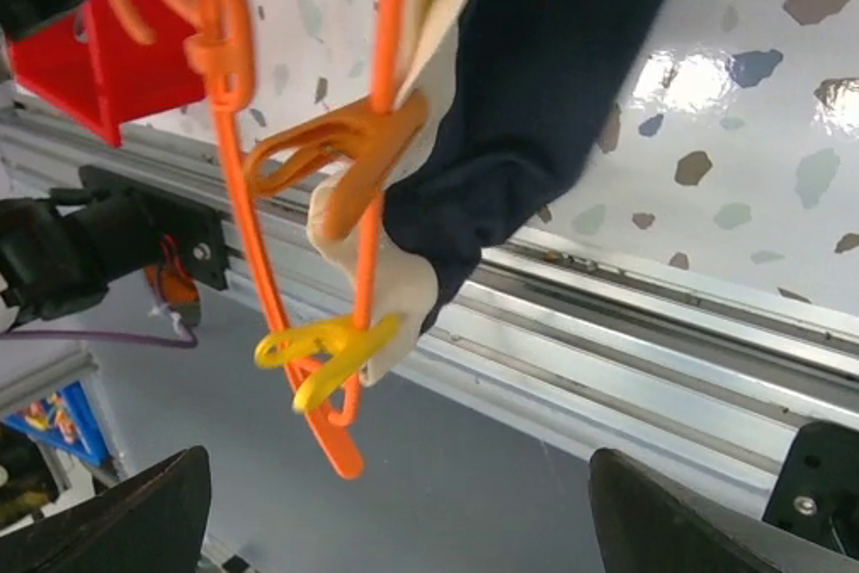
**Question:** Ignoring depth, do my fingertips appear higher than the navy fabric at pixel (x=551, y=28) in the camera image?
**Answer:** No.

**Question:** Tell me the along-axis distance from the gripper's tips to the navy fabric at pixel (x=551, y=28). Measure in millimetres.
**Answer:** About 199 mm along the axis.

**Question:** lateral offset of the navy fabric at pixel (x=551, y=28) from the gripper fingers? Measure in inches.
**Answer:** 2.4 in right, approximately.

